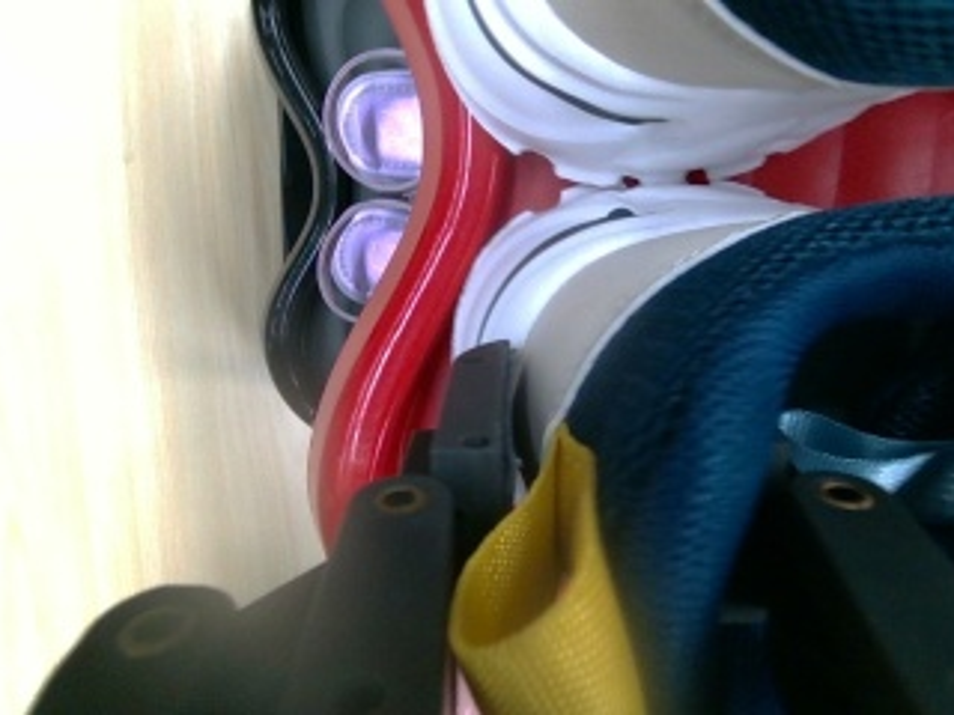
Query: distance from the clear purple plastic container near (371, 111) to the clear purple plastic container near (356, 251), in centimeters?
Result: 6.7 cm.
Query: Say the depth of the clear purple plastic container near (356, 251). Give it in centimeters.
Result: 31.9 cm.
